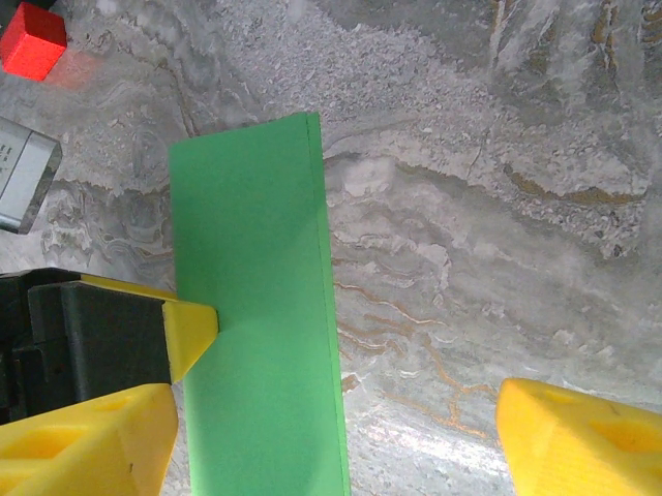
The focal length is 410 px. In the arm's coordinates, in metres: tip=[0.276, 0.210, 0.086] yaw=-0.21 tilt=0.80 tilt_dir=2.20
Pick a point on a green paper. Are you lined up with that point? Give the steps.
Green paper: at (265, 419)
Going straight down, the gripper lands at: (451, 349)
Error right in the picture ≈ -0.091 m
Error up in the picture ≈ -0.040 m
Picture right, in the arm's axes = (cos(yaw), sin(yaw)) = (cos(-0.21), sin(-0.21)) = (0.978, -0.208)
Picture up, in the arm's axes = (-sin(yaw), cos(yaw)) = (0.208, 0.978)
Move = error right × picture right + error up × picture up = -0.091 × (0.978, -0.208) + (-0.040) × (0.208, 0.978) = (-0.097, -0.020) m
Target = tip + move = (0.276, 0.210) + (-0.097, -0.020) = (0.179, 0.190) m
Length of the move = √((-0.097)² + (-0.020)²) = 0.099 m
Lined up (within 0.02 m)? 0.099 ≥ 0.02, so no
